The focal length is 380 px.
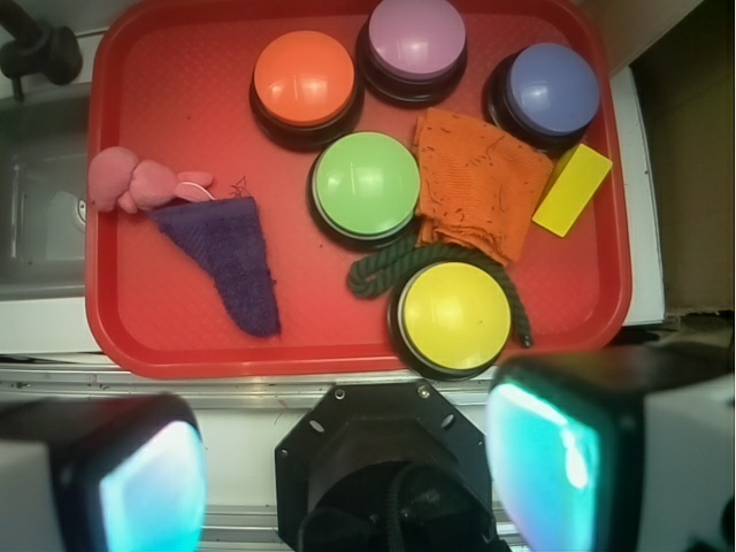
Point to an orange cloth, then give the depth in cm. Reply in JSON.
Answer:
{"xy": [474, 196], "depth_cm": 27.2}

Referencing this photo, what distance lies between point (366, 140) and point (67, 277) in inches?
10.19

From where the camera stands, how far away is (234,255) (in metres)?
0.277

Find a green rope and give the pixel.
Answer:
(385, 268)

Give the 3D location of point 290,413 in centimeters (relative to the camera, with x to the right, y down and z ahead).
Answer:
(-4.5, 10.0, 28.7)

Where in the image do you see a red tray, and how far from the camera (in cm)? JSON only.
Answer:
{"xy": [139, 334], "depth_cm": 28.6}

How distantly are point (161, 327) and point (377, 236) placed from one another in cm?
17.8

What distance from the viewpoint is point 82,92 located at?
298 millimetres

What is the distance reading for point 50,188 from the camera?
300mm

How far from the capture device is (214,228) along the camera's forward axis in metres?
0.276

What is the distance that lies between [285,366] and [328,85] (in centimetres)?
20.4

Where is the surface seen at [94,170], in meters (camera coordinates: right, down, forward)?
(-0.179, -0.078, 0.255)

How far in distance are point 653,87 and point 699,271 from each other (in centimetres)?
16.4

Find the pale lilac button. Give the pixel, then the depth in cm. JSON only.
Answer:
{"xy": [416, 38], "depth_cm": 26.9}

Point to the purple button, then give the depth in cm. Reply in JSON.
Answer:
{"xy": [554, 91], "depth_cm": 27.7}

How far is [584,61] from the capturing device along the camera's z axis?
28.1 centimetres

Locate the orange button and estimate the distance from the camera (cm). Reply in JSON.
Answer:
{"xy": [305, 77], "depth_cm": 26.2}

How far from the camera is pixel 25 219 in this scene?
0.982ft

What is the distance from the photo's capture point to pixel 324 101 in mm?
264

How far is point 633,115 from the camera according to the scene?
30.8 centimetres
